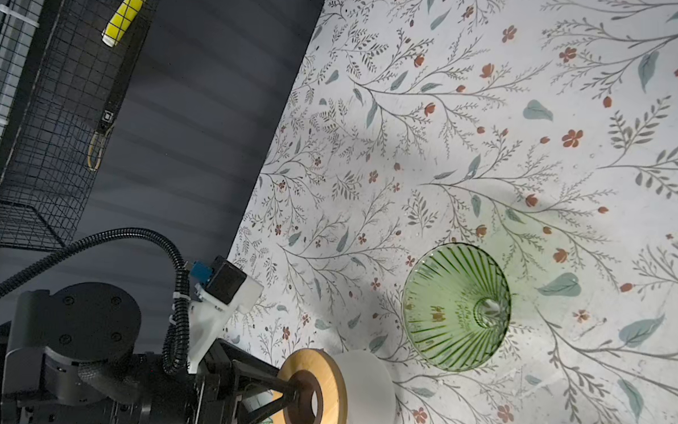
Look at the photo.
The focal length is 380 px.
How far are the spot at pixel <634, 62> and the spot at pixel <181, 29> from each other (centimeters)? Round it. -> 60 cm.
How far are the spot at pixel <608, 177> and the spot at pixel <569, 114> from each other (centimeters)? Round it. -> 7 cm.
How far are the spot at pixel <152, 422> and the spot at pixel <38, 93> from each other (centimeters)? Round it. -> 46 cm.
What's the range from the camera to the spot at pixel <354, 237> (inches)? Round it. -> 20 in.
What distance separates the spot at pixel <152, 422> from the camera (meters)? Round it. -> 0.30 m.
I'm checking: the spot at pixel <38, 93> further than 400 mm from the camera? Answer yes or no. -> Yes.
